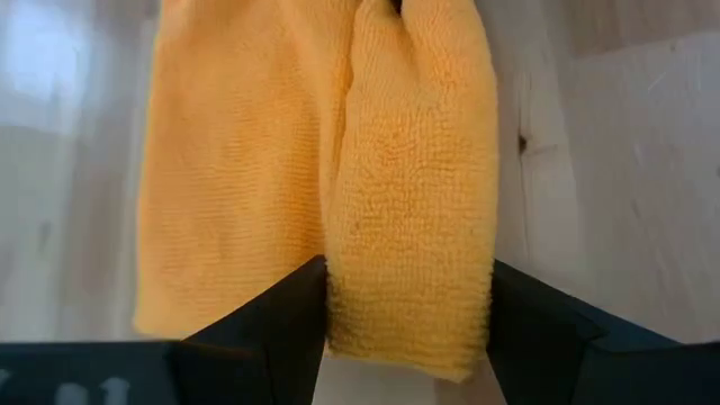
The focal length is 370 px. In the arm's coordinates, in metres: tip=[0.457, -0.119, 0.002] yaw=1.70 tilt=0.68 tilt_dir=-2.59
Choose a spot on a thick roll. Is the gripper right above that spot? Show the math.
Thick roll: pixel (415, 214)
Going straight down, the gripper lands at: (396, 270)
Gap right in the image ~ 0.011 m
Gap up in the image ~ 0.012 m
Image right, in the arm's axes = (cos(yaw), sin(yaw)) = (cos(1.70), sin(1.70)) = (-0.129, 0.992)
Image up, in the arm's axes = (-sin(yaw), cos(yaw)) = (-0.992, -0.129)
Move = gap right * image right + gap up * image up = 0.011 * (-0.129, 0.992) + 0.012 * (-0.992, -0.129) = (-0.013, 0.009) m
Goal = tip + move = (0.457, -0.119) + (-0.013, 0.009) = (0.444, -0.110) m
Distance to move = sqrt((-0.013)**2 + 0.009**2) = 0.016 m
Lined up (within 0.02 m)? 0.016 < 0.02, so yes
